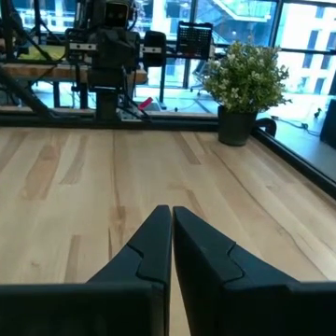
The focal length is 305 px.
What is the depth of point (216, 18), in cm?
357.8
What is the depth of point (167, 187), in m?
0.504
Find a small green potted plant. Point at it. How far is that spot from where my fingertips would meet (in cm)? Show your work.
Where the fingertips would meet: pixel (180, 220), depth ≈ 10.9 cm
Small green potted plant: pixel (244, 79), depth ≈ 59.6 cm
Ahead = object depth - fingertip depth = 59.6 - 10.9 = 48.7 cm
Right of the fingertips ≈ 17.5 cm
Down from the fingertips ≈ -19.4 cm
Distance = √(ahead² + right² + down²) = √(48.7² + 17.5² + (-19.4)²) = 55.3 cm
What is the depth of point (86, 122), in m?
0.731
